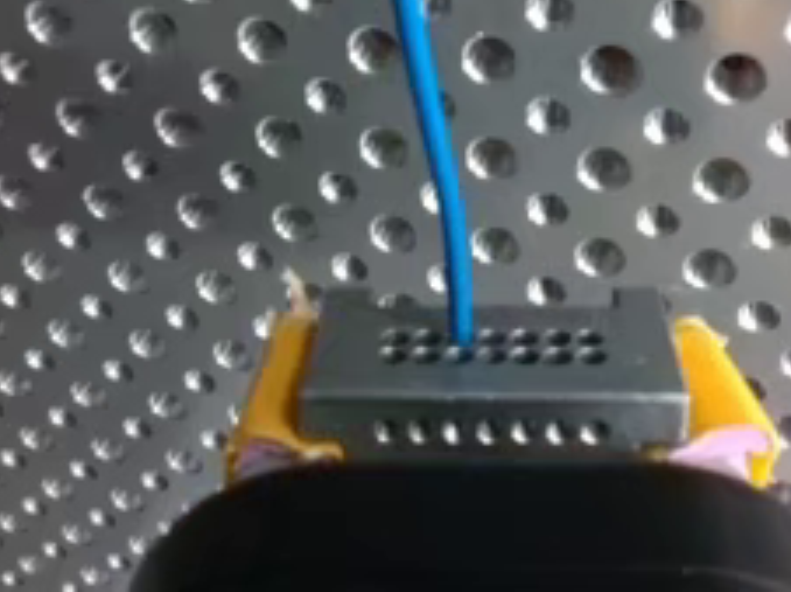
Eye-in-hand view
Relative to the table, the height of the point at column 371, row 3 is 0mm.
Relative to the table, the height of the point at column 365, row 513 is 105mm.
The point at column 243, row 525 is 107mm above the table.
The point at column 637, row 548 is 103mm above the table.
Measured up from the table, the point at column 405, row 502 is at 103mm.
